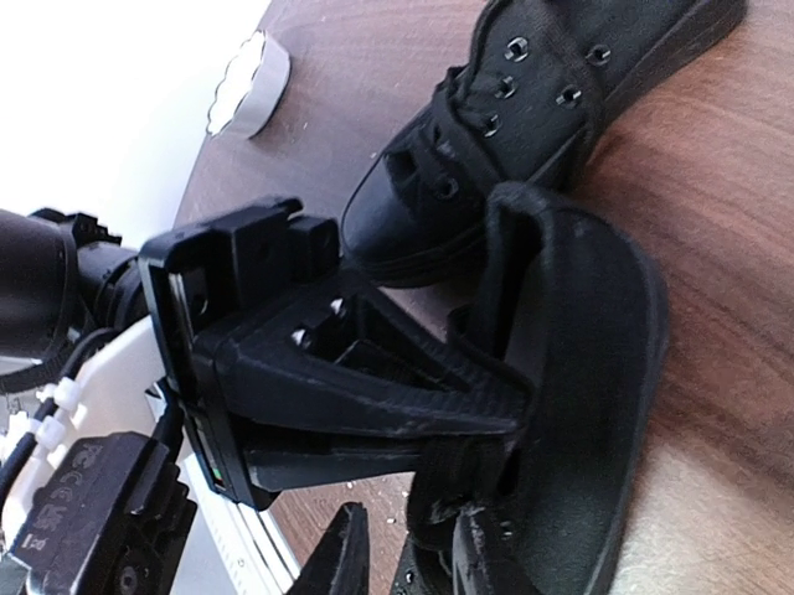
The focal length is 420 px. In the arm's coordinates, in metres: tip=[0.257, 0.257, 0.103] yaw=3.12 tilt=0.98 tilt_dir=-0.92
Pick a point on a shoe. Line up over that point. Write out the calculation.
Shoe: at (555, 68)
Spot straight below the gripper: (486, 497)
Error right in the image ≈ 0.041 m
Error up in the image ≈ 0.143 m
Image right, in the arm's axes = (cos(yaw), sin(yaw)) = (cos(3.12), sin(3.12)) = (-1.000, 0.022)
Image up, in the arm's axes = (-sin(yaw), cos(yaw)) = (-0.022, -1.000)
Move = error right · image right + error up · image up = 0.041 · (-1.000, 0.022) + 0.143 · (-0.022, -1.000) = (-0.044, -0.142) m
New position = tip + move = (0.257, 0.257) + (-0.044, -0.142) = (0.213, 0.115) m
Distance to move = √((-0.044)² + (-0.142)²) = 0.149 m
Already lined up (within 0.02 m)? 0.149 ≥ 0.02, so no
